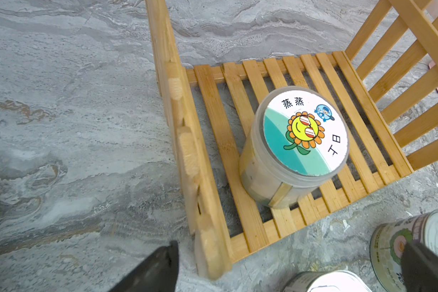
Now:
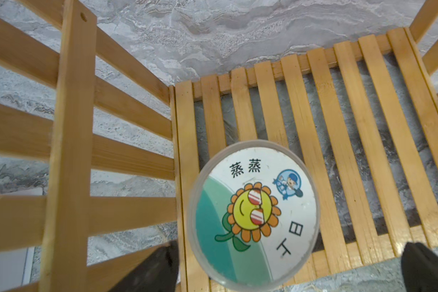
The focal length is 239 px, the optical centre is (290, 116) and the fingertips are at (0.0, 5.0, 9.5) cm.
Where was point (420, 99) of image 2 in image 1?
[360, 94]
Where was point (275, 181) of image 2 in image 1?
[315, 111]
